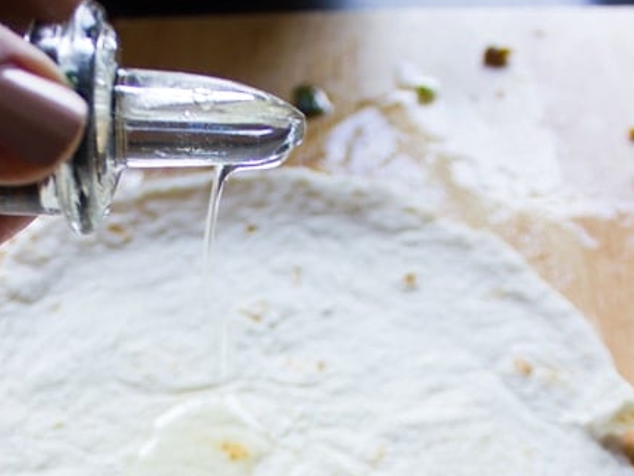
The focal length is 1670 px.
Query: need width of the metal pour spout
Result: ~3.3 cm.
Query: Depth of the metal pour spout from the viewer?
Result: ~32.3 cm.
